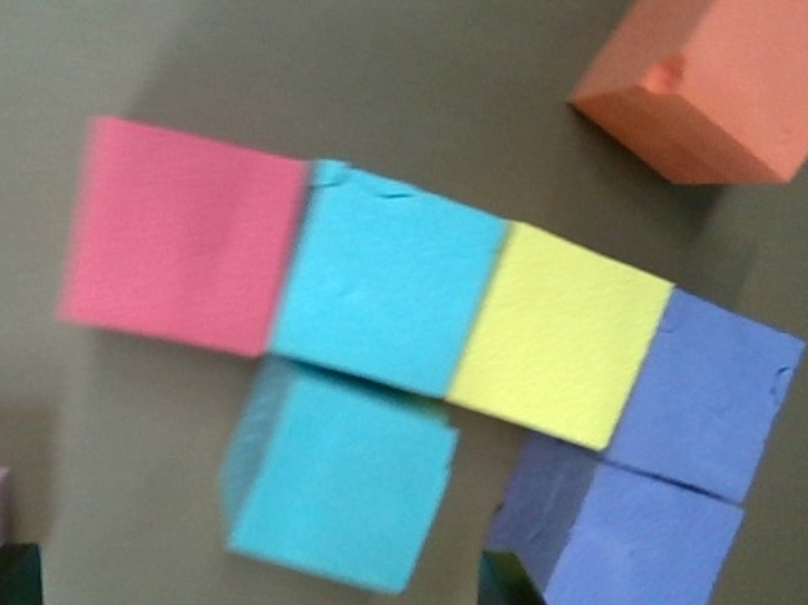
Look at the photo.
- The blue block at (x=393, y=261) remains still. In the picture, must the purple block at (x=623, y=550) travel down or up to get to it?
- up
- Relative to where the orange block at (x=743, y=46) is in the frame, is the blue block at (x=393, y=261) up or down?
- down
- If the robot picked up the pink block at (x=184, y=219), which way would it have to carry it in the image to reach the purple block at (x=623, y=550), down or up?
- down
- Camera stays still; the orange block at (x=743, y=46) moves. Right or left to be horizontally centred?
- left
